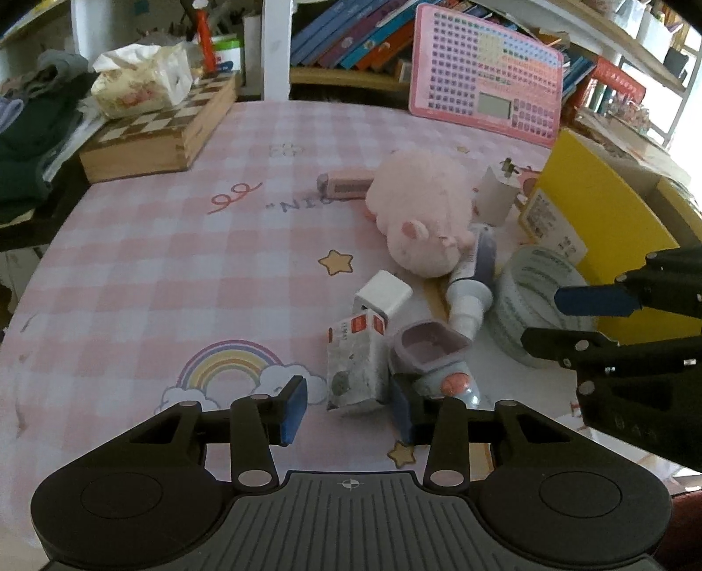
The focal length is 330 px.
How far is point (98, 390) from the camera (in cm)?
15.8
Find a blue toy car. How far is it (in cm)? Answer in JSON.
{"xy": [435, 365], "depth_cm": 15.2}
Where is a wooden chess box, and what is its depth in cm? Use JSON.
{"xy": [162, 128], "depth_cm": 27.4}
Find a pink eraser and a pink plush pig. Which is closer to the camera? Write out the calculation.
Pink eraser: at (347, 187), depth ~ 28.3 cm
Pink plush pig: at (421, 215), depth ~ 20.4 cm
Compare the depths: 20.4 < 28.3
Closer: pink plush pig
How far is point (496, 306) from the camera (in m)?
0.212
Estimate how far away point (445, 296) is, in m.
0.222
